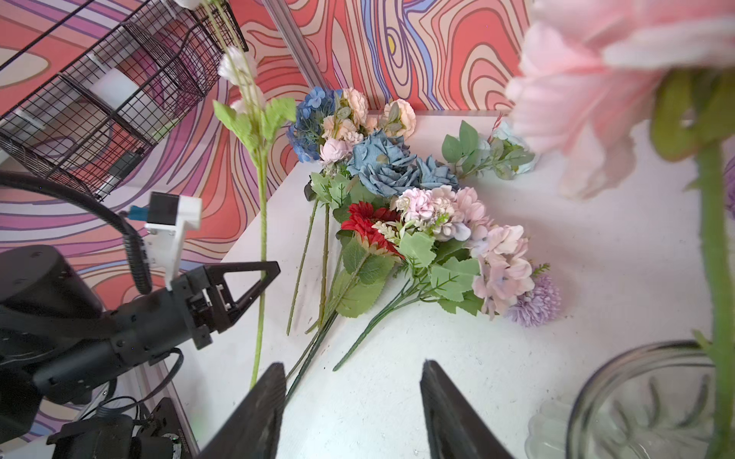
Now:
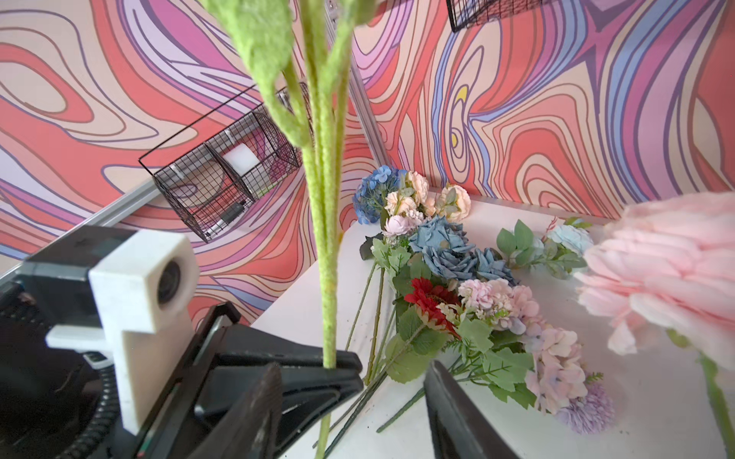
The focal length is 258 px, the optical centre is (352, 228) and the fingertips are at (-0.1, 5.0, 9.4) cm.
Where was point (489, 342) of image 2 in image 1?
[432, 254]
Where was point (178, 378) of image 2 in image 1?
out of view
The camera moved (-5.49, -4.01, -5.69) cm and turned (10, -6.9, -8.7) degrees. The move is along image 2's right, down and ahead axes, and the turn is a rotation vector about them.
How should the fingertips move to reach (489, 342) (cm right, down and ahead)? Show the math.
Same point in image 1: (432, 254)
Lens distortion: small
With the camera's turn undone = (432, 254) rotated by (-10, 6.9, 8.7) degrees = (462, 319)
Parallax in x = 462 - 489 = -27 px
Pixels from centre = 462 - 352 = 110 px
Depth = (focal length * move right - pixels from centre * move ahead) / parallax = (258 * (-5.49) - 110 * (-5.69)) / (-27) = (-1416.42 - (-625.9)) / (-27) = -790.52 / (-27) = 29.3 cm
Right of the camera: about 15.6 cm
Down from the camera: about 12.2 cm
From the fingertips = (right, down, depth) - fingertips = (15.6, 12.2, 29.3) - (-0.1, 5.0, 9.4) = (15.7, 7.2, 19.9) cm
If I closed now, would that point be between the fingertips? no
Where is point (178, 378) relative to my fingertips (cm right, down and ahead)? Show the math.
Same point in image 1: out of view, so can't triangulate
Depth by eye: about 13.5 cm
Right of the camera: about -9.1 cm
Down from the camera: about 7.4 cm
From the fingertips = (right, down, depth) - fingertips = (-9.1, 7.4, 13.5) - (-0.1, 5.0, 9.4) = (-9.0, 2.4, 4.1) cm
If I closed now, would that point be between the fingertips? no
